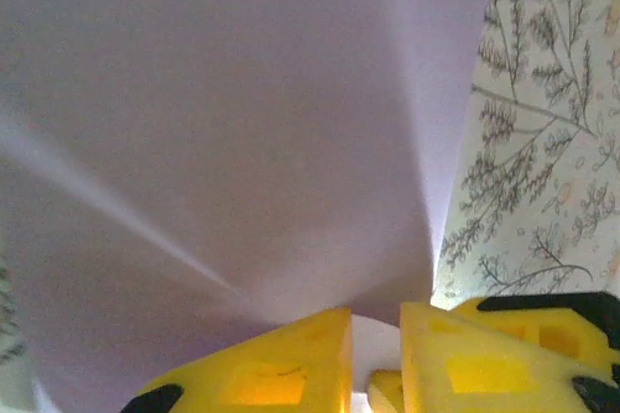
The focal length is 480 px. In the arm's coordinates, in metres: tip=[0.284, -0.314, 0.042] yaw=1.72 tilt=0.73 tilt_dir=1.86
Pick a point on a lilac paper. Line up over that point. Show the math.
Lilac paper: at (224, 45)
Where the gripper would land: (305, 273)
Offset right in the image ≈ -0.013 m
Offset up in the image ≈ 0.054 m
Image right, in the arm's axes = (cos(yaw), sin(yaw)) = (cos(1.72), sin(1.72)) = (-0.149, 0.989)
Image up, in the arm's axes = (-sin(yaw), cos(yaw)) = (-0.989, -0.149)
Move = offset right × image right + offset up × image up = -0.013 × (-0.149, 0.989) + 0.054 × (-0.989, -0.149) = (-0.051, -0.021) m
New position = tip + move = (0.284, -0.314) + (-0.051, -0.021) = (0.233, -0.335) m
Length of the move = √((-0.051)² + (-0.021)²) = 0.055 m
Lined up to begin with (within 0.02 m)? 0.055 ≥ 0.02, so no
